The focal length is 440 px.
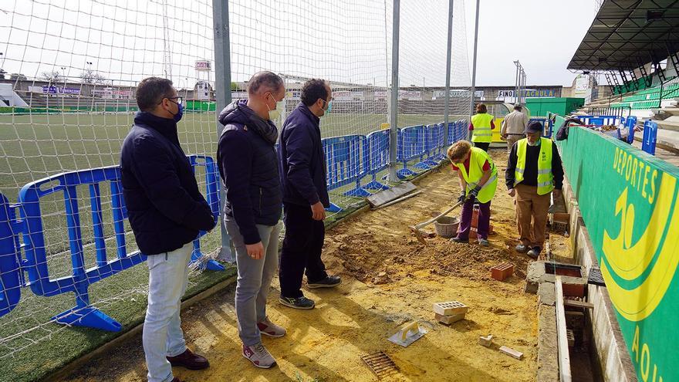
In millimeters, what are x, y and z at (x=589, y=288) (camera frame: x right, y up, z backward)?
(2330, -907, -4105)

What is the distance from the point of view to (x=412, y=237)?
626 centimetres

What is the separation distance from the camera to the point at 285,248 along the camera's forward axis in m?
3.96

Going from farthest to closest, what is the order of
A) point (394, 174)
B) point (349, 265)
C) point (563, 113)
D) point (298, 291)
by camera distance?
point (563, 113) > point (394, 174) > point (349, 265) > point (298, 291)

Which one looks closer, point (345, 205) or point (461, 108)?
point (345, 205)

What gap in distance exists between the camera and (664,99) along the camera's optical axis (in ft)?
61.1

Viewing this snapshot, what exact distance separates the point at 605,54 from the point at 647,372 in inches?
1542

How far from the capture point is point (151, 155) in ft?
7.71

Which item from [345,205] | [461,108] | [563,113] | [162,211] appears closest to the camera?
[162,211]

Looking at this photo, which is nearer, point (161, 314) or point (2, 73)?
point (161, 314)

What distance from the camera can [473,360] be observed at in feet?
10.6

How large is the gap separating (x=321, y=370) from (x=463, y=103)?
56.5ft

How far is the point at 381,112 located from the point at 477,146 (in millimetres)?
2303

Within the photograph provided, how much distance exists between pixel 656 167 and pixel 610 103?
32.5 metres

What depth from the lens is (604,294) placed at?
3385 millimetres

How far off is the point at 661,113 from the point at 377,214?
13.3 meters

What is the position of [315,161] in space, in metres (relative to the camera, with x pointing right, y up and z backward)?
(-0.21, 0.25, -3.78)

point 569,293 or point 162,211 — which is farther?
point 569,293

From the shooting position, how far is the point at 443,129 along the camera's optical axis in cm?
1478

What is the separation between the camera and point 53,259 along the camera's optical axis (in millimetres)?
4758

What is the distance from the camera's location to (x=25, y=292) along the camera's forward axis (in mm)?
4125

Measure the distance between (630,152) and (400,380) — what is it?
213cm

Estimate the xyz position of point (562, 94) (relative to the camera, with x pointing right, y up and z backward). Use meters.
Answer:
(30.60, 13.21, -60.25)
